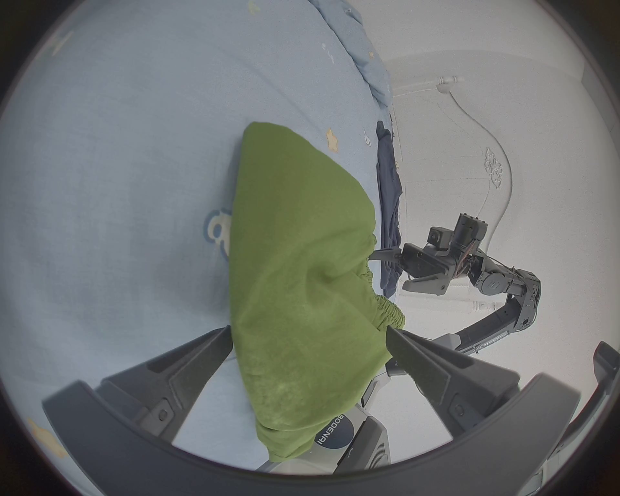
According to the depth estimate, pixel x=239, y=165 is 4 in from the camera.
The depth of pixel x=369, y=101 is 18 in.
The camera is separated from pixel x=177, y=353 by 2 in.
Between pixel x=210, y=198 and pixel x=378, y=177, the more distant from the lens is pixel x=378, y=177.
